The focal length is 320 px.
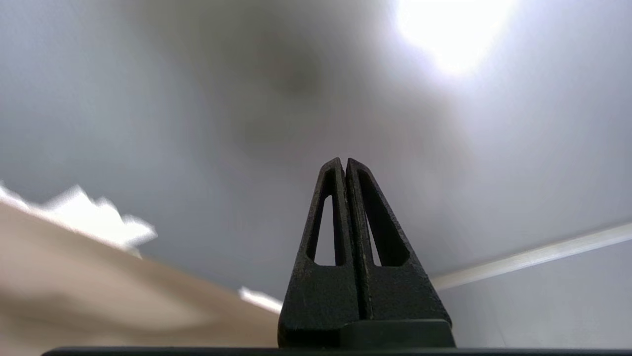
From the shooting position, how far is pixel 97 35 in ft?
0.67
